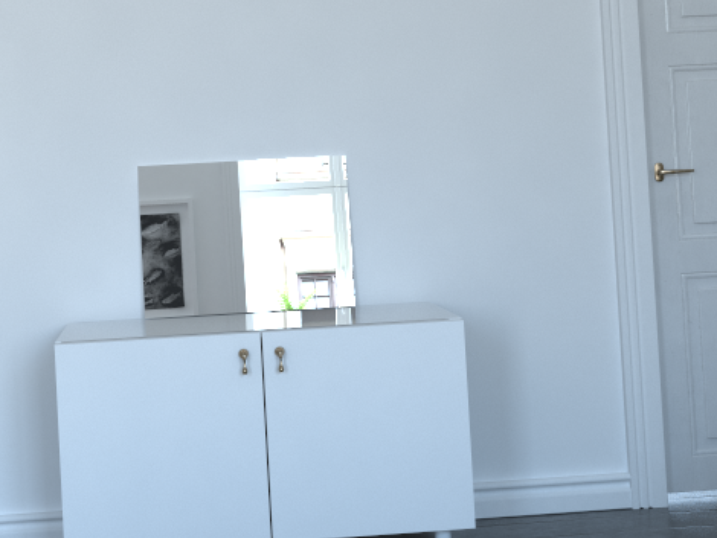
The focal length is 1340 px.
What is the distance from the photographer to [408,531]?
4052mm

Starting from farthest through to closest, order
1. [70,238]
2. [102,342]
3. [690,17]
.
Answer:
[690,17], [70,238], [102,342]

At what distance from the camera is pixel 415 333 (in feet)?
13.2

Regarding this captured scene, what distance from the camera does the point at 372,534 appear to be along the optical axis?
4.04m

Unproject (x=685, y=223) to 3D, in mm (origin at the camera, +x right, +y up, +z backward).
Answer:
(1127, 165, -4757)

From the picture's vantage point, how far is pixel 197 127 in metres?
4.44

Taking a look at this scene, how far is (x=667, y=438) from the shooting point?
4791 mm

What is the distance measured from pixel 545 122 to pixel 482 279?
1.88ft

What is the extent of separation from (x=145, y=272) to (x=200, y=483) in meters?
0.80

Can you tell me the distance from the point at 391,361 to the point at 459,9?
129 cm

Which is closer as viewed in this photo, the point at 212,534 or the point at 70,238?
the point at 212,534

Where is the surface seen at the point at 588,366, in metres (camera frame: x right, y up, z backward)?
(0.77, -0.32, -4.68)

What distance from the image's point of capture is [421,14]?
452 centimetres

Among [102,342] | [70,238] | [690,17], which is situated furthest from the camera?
[690,17]

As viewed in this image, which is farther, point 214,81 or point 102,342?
point 214,81

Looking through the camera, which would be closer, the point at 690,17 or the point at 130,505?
the point at 130,505

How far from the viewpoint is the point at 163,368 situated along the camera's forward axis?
392 centimetres

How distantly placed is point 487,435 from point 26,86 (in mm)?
1937

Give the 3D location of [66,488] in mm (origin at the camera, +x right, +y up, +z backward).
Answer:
(-845, -632, -3907)

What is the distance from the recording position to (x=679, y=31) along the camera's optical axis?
4702 millimetres

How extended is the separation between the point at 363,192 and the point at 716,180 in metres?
1.24

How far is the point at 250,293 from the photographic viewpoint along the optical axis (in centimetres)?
446

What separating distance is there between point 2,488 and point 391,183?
5.37 feet
